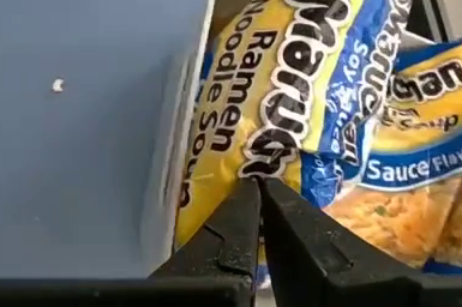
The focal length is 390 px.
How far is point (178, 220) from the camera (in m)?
0.109
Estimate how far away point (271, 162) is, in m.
0.107
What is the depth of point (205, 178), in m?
0.107
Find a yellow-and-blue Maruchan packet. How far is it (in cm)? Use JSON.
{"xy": [295, 86], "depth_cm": 10.9}
